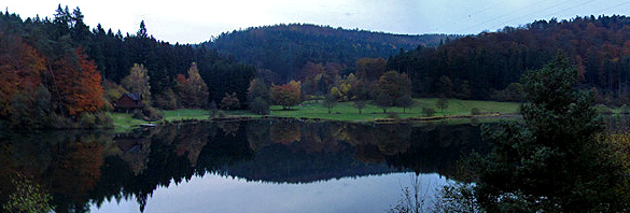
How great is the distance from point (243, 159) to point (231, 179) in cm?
966

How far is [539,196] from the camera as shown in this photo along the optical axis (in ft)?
57.6

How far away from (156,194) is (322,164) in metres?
18.7

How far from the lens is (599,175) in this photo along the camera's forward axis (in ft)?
57.6

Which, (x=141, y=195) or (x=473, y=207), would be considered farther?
(x=141, y=195)

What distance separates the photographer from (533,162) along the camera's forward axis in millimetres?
16529

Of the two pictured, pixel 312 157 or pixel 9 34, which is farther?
pixel 9 34

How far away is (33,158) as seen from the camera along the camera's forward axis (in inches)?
1592

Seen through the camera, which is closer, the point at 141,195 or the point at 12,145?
the point at 141,195

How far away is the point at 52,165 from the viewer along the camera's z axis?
125 feet

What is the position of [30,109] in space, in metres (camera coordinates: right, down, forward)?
(-35.77, 0.32, 62.56)

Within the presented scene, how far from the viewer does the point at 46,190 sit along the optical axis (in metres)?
28.8

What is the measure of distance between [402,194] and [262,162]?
64.8 feet

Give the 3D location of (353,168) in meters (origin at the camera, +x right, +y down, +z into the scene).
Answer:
(3.06, 5.13, 43.79)

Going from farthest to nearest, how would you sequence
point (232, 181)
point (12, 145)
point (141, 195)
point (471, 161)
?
1. point (12, 145)
2. point (232, 181)
3. point (141, 195)
4. point (471, 161)

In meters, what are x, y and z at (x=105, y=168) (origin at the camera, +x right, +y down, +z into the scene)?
(-15.93, 4.70, 38.19)

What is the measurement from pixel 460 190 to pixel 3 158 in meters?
36.8

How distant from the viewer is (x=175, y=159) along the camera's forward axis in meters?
46.0

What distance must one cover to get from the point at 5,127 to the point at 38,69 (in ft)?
28.6

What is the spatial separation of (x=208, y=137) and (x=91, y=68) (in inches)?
821

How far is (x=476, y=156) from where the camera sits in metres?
18.3

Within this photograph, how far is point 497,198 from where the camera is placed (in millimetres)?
18256

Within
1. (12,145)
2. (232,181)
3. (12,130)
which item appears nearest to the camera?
(232,181)
